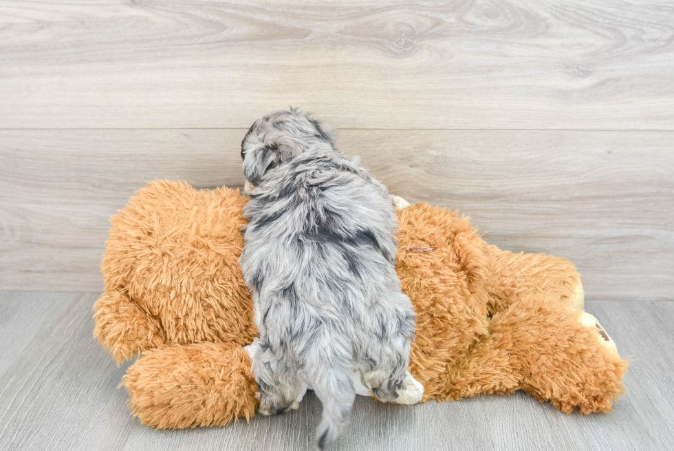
Question: how long is the brown teddy bear seen at [432, 264] actually, not in the image
Answer: 55.0 cm

Question: camera to the brown teddy bear seen at [432, 264] distance pls
Answer: 64.1 cm

Question: I'd like to know the width of the brown teddy bear seen at [432, 264].
Answer: 28.7 cm

